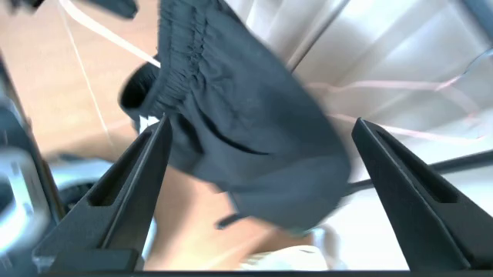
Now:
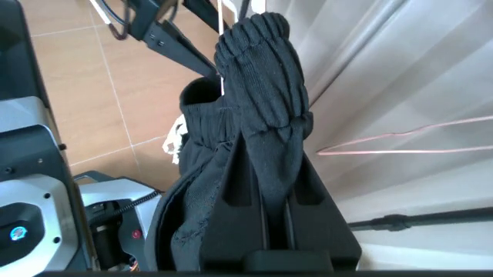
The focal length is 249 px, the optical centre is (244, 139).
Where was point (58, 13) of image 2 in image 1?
out of view
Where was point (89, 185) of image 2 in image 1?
[61, 165]
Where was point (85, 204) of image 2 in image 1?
[59, 185]
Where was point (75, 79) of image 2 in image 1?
[39, 58]
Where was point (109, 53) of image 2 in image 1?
[76, 31]
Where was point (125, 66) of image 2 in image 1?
[94, 45]
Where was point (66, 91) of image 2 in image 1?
[31, 71]
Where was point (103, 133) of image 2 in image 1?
[74, 115]
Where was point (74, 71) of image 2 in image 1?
[38, 50]
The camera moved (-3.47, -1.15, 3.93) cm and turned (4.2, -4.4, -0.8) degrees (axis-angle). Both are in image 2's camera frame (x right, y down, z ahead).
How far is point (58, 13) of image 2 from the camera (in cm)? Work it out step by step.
Match in image 1: out of view, so can't triangulate
Estimated depth ≈ 146.2 cm
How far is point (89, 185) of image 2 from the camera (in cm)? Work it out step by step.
Match in image 1: (61, 165)
Lens distortion: small
With the camera's turn undone = (61, 165) rotated by (-4.2, 4.4, 0.8) degrees = (87, 179)
Disparity in y = 179 - 185 = -6 px, too small to triangulate
Estimated depth ≈ 96.1 cm
